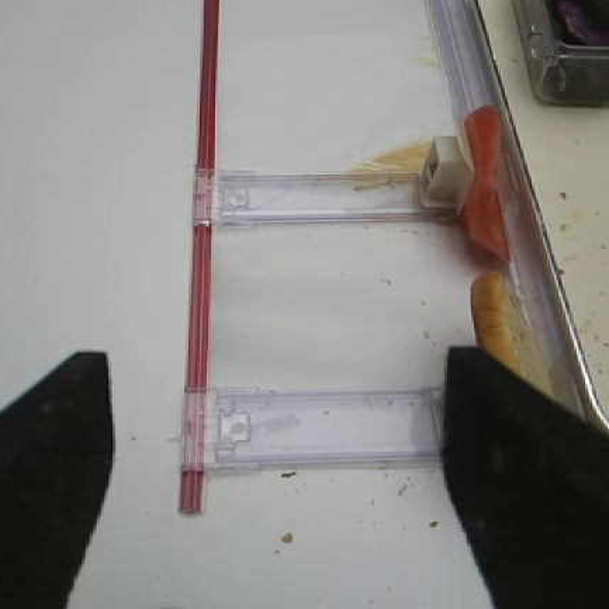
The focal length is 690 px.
The gripper's remaining advance to be level with the tomato slice is 9in.
The side-to-side move that centers the gripper on the tomato slice is 4in to the right.
